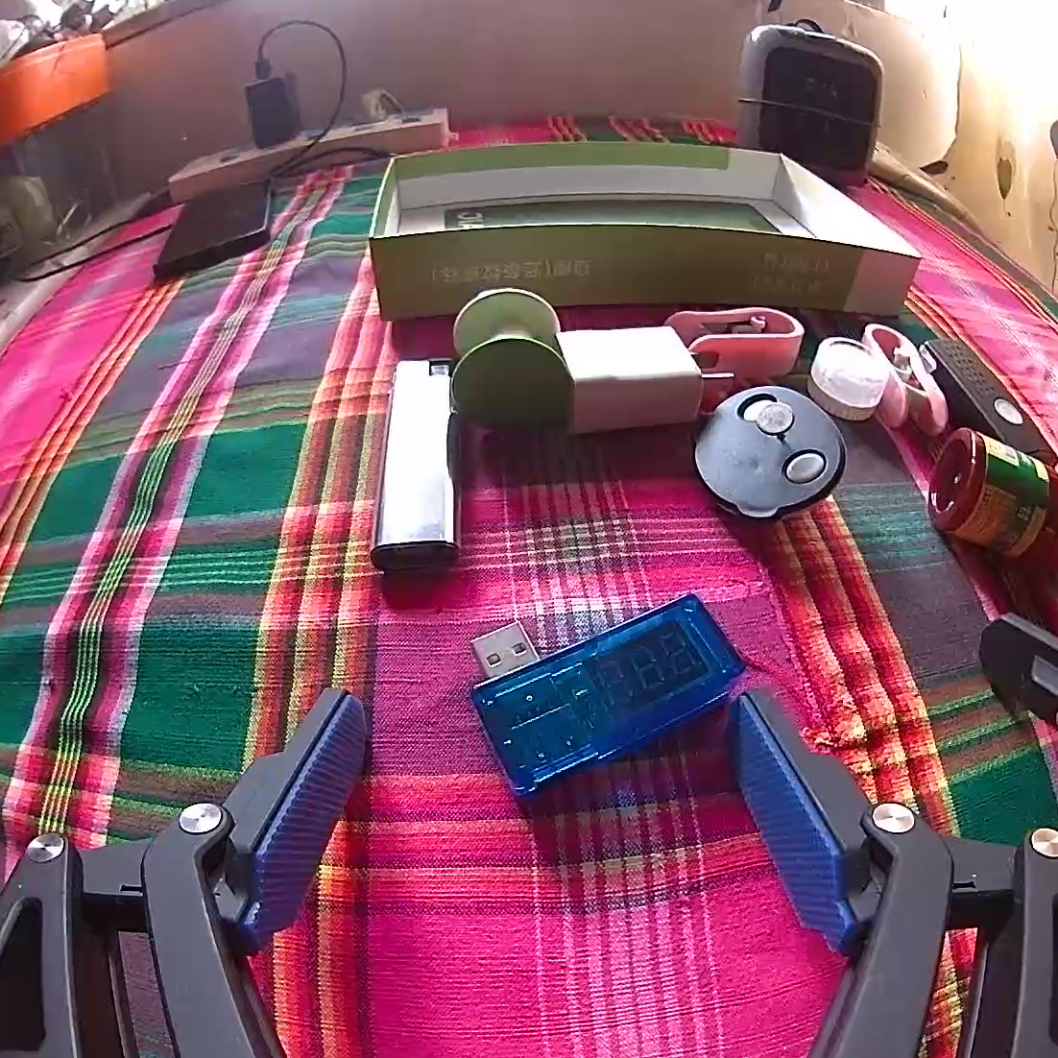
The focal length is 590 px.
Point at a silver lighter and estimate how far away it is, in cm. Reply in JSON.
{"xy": [420, 473], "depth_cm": 15.3}
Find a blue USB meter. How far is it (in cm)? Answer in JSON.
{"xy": [643, 677], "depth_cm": 11.4}
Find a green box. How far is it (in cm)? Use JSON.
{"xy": [804, 239], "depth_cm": 20.1}
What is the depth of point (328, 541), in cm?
15.1
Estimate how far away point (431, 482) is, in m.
0.151
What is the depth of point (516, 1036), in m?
0.080
